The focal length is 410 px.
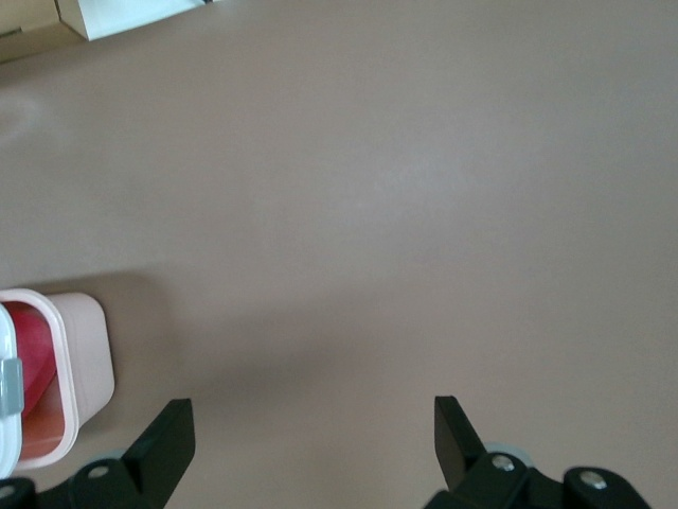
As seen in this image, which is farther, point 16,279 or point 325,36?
point 16,279

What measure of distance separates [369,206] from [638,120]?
42.0cm

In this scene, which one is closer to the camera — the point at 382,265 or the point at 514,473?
the point at 514,473

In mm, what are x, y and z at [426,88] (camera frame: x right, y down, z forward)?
(128, -254, 619)

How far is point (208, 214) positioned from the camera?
65.0 cm

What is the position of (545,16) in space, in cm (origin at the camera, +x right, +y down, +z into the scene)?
(30.2, -35.6, 60.3)

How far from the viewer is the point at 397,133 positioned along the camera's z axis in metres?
0.626

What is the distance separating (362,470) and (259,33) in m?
0.710

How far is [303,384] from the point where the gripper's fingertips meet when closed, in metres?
0.519

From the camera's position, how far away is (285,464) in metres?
0.669

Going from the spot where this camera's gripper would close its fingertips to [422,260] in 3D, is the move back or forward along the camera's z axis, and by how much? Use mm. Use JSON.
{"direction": "forward", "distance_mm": 473}

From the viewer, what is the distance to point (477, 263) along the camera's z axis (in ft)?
2.074

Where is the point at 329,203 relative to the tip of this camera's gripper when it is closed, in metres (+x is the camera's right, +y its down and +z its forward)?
(-0.007, -0.142, 0.474)

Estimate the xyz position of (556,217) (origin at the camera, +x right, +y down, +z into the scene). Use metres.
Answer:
(0.328, -0.058, 0.622)

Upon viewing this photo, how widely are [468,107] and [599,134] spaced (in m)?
0.199

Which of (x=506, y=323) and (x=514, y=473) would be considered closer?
(x=514, y=473)

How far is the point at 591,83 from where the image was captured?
23.85 inches

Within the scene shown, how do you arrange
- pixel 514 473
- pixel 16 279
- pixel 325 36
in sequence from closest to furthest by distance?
pixel 514 473 → pixel 325 36 → pixel 16 279

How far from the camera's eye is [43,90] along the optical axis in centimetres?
65.1

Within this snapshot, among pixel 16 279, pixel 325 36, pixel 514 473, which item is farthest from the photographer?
pixel 16 279

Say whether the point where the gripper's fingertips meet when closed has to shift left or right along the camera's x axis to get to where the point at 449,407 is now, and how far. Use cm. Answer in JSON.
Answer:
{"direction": "right", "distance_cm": 4.8}

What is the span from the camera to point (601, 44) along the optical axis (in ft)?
1.973

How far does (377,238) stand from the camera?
2.093 ft

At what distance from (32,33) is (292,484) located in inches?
31.51

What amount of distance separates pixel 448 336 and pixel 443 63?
1.373 feet

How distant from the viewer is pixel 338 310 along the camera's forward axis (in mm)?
648

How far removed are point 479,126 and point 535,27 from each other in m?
0.166
